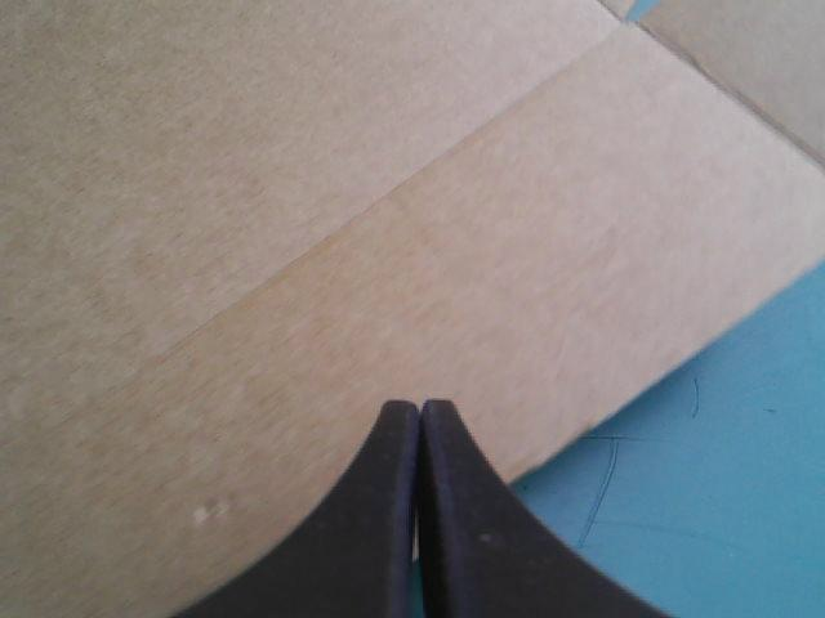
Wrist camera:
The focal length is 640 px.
The alignment correction needed for the flat board at column 322, row 195 in the gripper's own frame is 1.5 inches to the left and 0.5 inches up.
The flat board at column 322, row 195 appears at a camera distance of 10.5 inches.
